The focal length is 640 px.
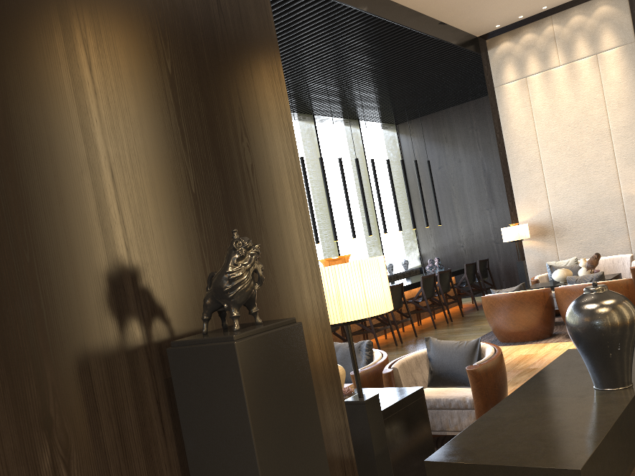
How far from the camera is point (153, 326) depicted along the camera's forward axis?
1.57 metres

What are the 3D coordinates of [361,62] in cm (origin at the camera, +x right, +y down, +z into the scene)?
(62, -244, 897)

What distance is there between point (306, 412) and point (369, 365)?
2.93 m

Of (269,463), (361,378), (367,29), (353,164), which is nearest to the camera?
(269,463)

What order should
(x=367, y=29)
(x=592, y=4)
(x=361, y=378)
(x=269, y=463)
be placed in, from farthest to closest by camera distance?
(x=592, y=4)
(x=367, y=29)
(x=361, y=378)
(x=269, y=463)

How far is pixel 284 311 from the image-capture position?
1.97 metres

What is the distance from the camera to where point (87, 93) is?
60.7 inches

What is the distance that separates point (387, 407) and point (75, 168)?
2299mm

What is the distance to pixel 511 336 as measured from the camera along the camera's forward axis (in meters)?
7.25

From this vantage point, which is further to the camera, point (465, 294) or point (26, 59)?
point (465, 294)

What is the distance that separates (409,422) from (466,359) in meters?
0.88

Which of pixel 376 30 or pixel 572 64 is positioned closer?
pixel 376 30

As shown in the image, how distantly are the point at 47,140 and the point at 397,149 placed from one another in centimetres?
1286

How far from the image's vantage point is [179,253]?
168 cm

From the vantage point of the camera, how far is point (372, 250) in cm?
1278

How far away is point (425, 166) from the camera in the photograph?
13.6m

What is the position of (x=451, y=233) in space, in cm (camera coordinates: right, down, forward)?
(282, -9, 1340)

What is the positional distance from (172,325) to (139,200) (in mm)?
330

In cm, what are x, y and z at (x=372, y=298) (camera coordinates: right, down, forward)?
(20, 22, 229)

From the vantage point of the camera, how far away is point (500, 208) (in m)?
12.7

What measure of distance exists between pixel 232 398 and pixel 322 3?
598cm

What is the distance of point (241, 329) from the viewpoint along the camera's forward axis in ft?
4.94

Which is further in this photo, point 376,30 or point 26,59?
point 376,30
